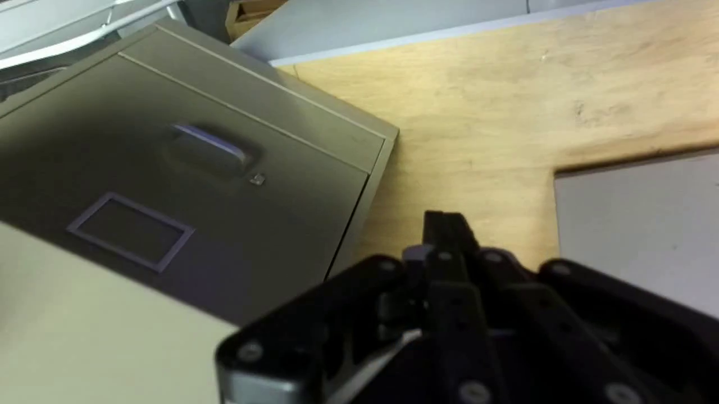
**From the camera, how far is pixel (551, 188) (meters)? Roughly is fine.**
0.62 m

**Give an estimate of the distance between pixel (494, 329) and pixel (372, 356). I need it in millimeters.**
35 mm

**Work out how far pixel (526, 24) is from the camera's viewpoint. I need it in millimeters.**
493 mm

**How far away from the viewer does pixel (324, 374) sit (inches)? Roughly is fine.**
4 in

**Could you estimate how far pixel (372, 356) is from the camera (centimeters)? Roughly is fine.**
12 cm

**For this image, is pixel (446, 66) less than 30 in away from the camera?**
yes

